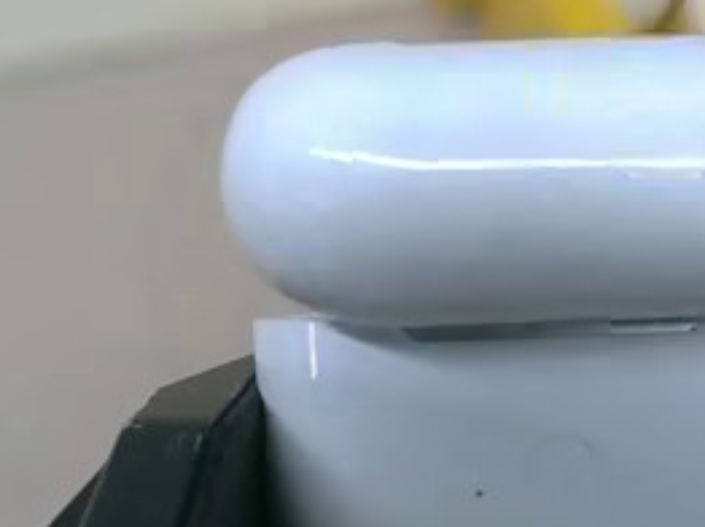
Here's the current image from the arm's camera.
Query: Give me the range from the camera to point (596, 326).
Result: 81 mm.
Query: is the camera less than 40 mm away from point (337, 291)
Result: No.
Query: How much farther than the white case at (550, 186) is point (472, 1) from the camera?
Result: 154 mm.
Query: Camera distance of point (534, 471)?
Result: 82 mm.
